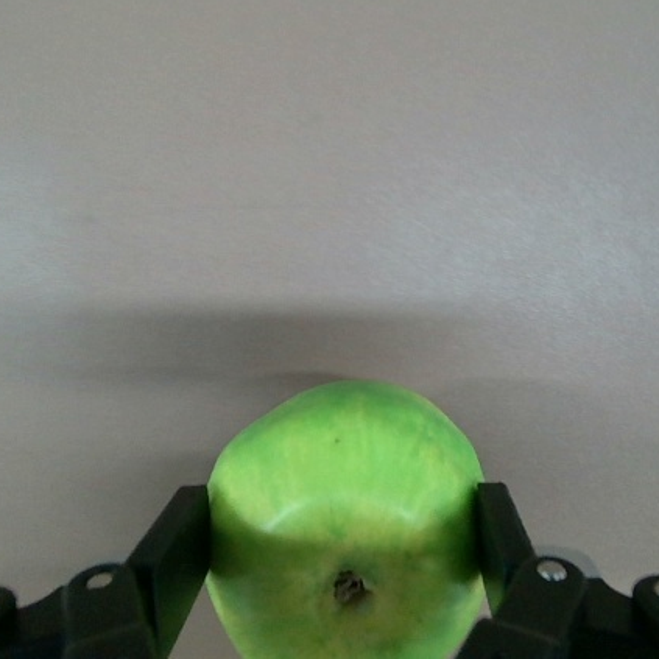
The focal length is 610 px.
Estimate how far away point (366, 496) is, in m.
0.139
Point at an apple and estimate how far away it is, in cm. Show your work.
Location: (341, 496)
Opposite edges: (212, 519), (472, 519)
Size in pixels = 472 − 212 = 260 px
Physical size ≈ 6.4 cm
Depth = focal length × physical size / size in pixels = 610 × 6.4 / 260 = 15.0 cm
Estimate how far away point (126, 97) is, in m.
0.246
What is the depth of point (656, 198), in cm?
23.2
